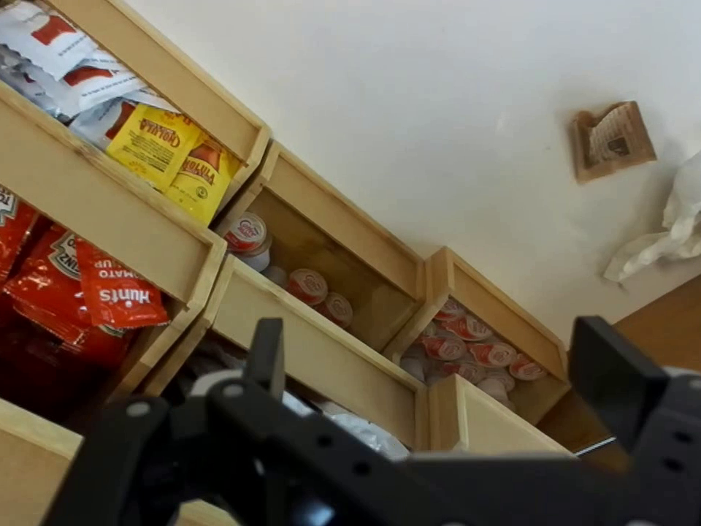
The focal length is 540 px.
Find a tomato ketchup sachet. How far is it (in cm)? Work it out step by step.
Position in the image: (122, 296)
Edge pixels: (94, 324), (129, 270)
Size in the image = √((129 - 94)² + (324 - 270)²) = 64 px
Actual size ≈ 2.8 cm
Depth = focal length · actual size / size in the image = 540 · 2.8 / 64 = 23.6 cm
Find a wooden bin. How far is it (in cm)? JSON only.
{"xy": [388, 271], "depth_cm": 40.7}
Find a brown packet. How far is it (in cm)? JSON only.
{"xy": [612, 143], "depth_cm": 35.2}
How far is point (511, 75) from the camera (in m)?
0.336
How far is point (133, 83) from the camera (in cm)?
31.3
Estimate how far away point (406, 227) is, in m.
0.425
